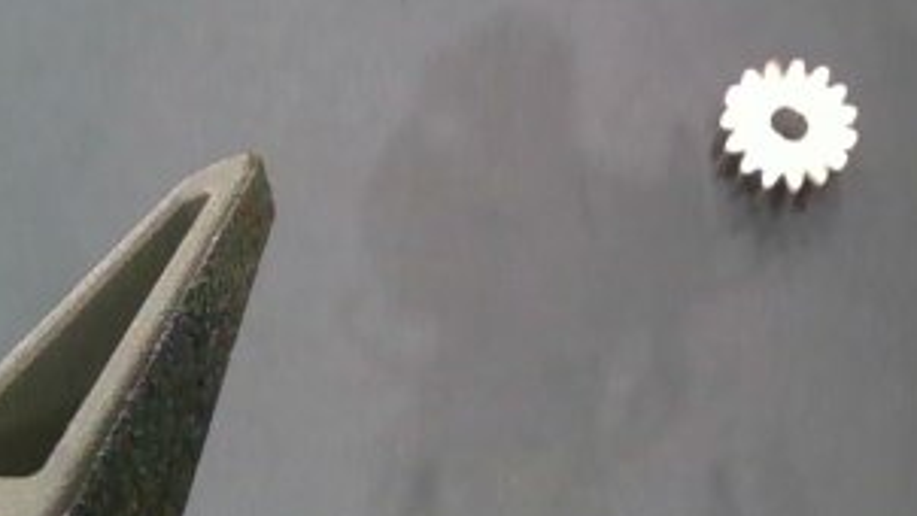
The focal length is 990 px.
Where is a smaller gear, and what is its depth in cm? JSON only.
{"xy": [790, 116], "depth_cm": 37.5}
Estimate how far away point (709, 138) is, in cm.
39.9
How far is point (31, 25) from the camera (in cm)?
40.7
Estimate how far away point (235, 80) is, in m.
0.402
